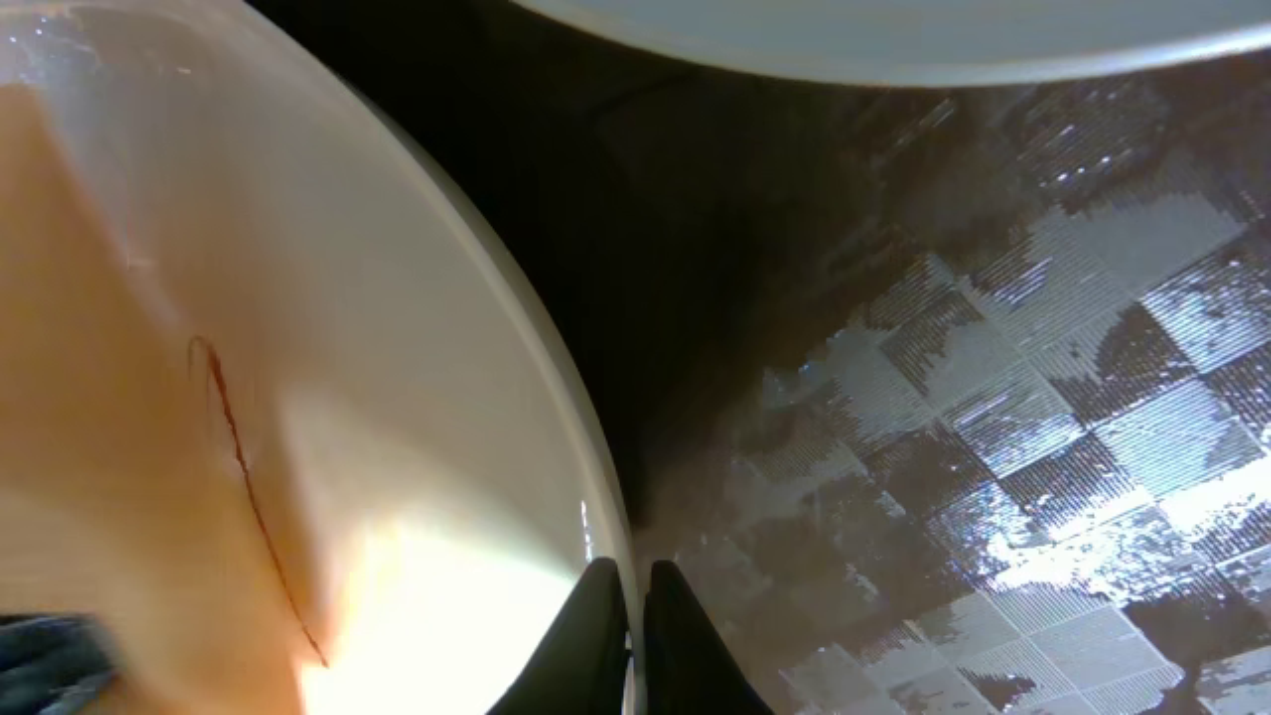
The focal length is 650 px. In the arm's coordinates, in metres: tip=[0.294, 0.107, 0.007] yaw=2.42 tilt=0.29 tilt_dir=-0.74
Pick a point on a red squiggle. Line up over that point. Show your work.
Red squiggle: pixel (195, 340)
Spot straight below the gripper: (653, 531)
Error right in the picture ≈ -0.077 m
Error up in the picture ≈ 0.030 m
Picture right, in the arm's axes = (cos(yaw), sin(yaw)) = (cos(2.42), sin(2.42)) = (-0.751, 0.661)
Picture up, in the arm's axes = (-sin(yaw), cos(yaw)) = (-0.661, -0.751)
Move = error right × picture right + error up × picture up = -0.077 × (-0.751, 0.661) + 0.030 × (-0.661, -0.751) = (0.038, -0.073) m
Target = tip + move = (0.294, 0.107) + (0.038, -0.073) = (0.332, 0.034) m
Distance to move = √(0.038² + (-0.073)²) = 0.082 m
Already lined up (within 0.02 m)? 0.082 ≥ 0.02, so no
